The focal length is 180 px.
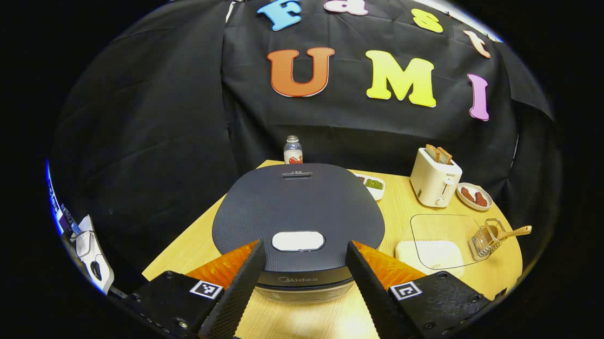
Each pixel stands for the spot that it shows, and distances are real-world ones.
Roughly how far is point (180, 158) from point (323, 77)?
76.9 cm

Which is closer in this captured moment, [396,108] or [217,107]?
[396,108]

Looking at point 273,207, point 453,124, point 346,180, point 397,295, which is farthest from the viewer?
point 453,124

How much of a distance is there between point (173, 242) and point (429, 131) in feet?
3.627

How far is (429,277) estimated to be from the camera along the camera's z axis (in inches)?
2.34

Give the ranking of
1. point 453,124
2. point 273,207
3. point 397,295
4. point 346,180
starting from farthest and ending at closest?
1. point 453,124
2. point 346,180
3. point 273,207
4. point 397,295

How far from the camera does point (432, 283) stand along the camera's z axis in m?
0.052

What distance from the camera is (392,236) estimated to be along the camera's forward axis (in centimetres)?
36.4

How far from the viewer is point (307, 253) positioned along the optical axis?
0.148 meters

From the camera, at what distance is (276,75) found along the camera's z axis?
2.259 ft

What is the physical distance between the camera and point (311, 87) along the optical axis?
68.7 centimetres

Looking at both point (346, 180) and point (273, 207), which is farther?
point (346, 180)

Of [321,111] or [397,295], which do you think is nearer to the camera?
[397,295]

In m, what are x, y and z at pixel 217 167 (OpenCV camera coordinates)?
(-0.453, -0.018, 0.838)

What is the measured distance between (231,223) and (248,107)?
2.464 ft

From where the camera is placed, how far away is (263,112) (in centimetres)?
78.0

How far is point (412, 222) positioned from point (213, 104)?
984 mm

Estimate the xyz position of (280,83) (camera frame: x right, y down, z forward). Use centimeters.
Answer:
(-10.3, -45.2, 70.4)

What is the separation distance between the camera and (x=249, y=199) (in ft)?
0.773

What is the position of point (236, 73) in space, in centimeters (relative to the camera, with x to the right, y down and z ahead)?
(-33.8, -55.0, 68.9)

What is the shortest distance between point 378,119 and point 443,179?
0.425 meters

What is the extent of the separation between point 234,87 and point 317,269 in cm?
90.1

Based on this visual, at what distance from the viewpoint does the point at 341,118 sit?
726 millimetres
